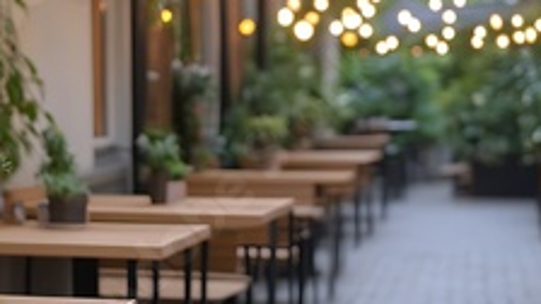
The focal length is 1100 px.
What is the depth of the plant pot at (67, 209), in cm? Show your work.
Opposite edges: (47, 207), (87, 207)
Physical size ≈ 15.0 cm
Size in pixels = 87 − 47 = 40 px
Depth = focal length × physical size / size in pixels = 1100 × 15.0 / 40 = 412.5 cm
